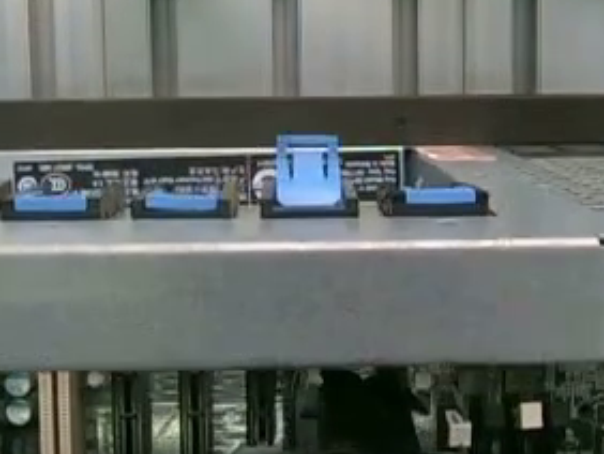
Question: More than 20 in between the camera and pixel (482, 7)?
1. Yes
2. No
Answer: 2

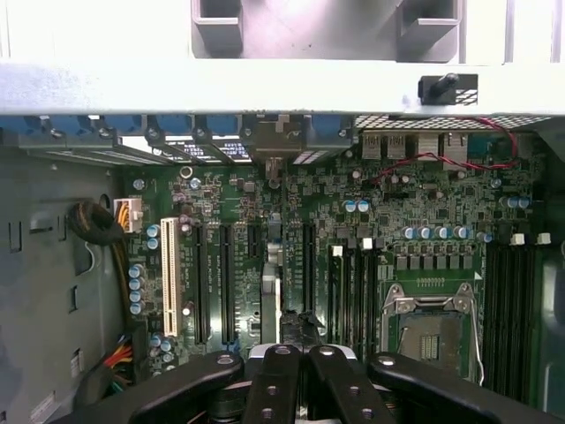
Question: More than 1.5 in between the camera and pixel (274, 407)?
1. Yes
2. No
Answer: 1

